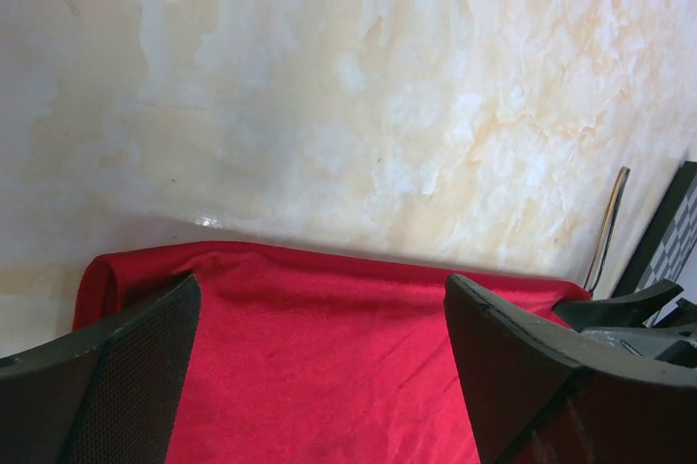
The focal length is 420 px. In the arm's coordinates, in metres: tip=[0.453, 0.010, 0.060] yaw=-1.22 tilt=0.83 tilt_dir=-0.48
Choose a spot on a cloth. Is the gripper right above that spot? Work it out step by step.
Cloth: pixel (322, 381)
Where the gripper would land: (270, 256)
Gap right in the image ~ 0.035 m
Gap up in the image ~ -0.087 m
Image right, in the arm's axes = (cos(yaw), sin(yaw)) = (cos(-1.22), sin(-1.22)) = (0.344, -0.939)
Image up, in the arm's axes = (-sin(yaw), cos(yaw)) = (0.939, 0.344)
Move = gap right * image right + gap up * image up = 0.035 * (0.344, -0.939) + (-0.087) * (0.939, 0.344) = (-0.070, -0.063) m
Target = tip + move = (0.453, 0.010) + (-0.070, -0.063) = (0.383, -0.053) m
Length of the move = sqrt((-0.070)**2 + (-0.063)**2) = 0.094 m
Lined up (within 0.02 m)? 0.094 >= 0.02, so no
